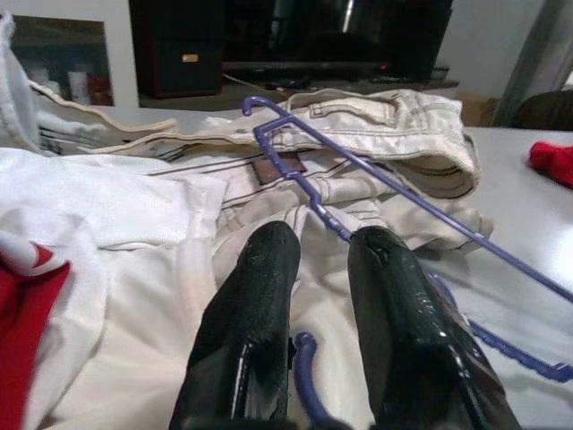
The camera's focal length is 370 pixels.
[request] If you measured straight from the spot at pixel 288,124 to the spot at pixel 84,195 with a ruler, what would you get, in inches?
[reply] roughly 6.1 inches
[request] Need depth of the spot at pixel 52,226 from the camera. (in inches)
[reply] Approximately 7.1 inches.
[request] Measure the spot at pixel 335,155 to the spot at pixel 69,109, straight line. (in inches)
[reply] I get 7.6 inches.
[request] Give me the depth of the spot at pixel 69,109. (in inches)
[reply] Roughly 10.1 inches from the viewpoint.
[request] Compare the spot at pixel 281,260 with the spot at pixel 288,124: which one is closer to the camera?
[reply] Pretty sure it's the spot at pixel 281,260.
